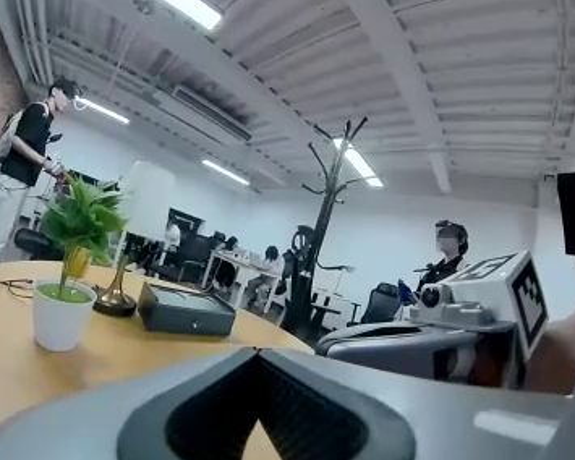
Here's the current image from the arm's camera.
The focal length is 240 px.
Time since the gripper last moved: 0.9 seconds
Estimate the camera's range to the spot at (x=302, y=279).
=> It's roughly 3.7 feet from the lens.
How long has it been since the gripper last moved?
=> The gripper last moved 0.9 seconds ago.
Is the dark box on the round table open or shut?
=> The dark box is shut.
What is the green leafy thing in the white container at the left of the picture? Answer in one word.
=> Plant
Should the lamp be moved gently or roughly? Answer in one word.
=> Gently
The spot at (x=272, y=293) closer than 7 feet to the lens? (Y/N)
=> N
